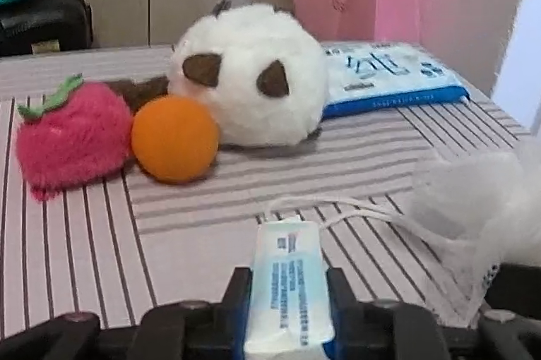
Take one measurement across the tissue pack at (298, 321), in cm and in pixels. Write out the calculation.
Physical size ≈ 1.9 cm
Endpoints: (247, 323), (331, 321)
Apparent size = √((331 - 247)² + (323 - 321)²) = 84 px
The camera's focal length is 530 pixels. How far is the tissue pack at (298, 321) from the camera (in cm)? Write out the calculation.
Depth = focal length · physical size / apparent size = 530 · 1.9 / 84 = 12.0 cm
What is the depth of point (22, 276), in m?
0.194
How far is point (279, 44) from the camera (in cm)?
25.6
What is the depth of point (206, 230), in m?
0.234
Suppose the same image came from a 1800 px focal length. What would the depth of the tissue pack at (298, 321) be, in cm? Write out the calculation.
Depth = focal length · physical size / apparent size = 1800 · 1.9 / 84 = 40.7 cm
